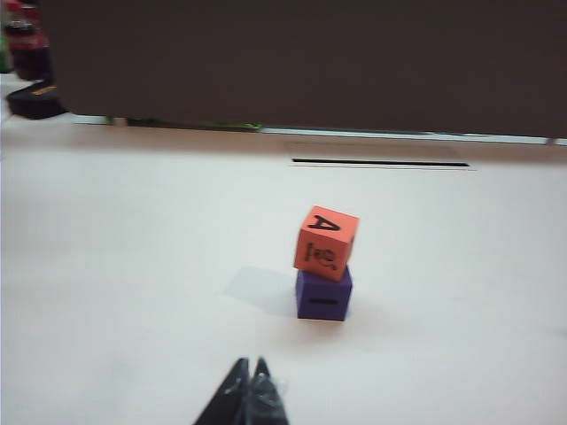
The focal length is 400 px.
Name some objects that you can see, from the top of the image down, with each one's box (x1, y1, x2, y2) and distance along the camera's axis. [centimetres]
1. dark brown panel: [43, 0, 567, 137]; 83.9 cm
2. black plastic object: [6, 81, 66, 120]; 75.0 cm
3. orange cube: [294, 206, 359, 282]; 38.6 cm
4. purple cube: [296, 267, 353, 321]; 40.9 cm

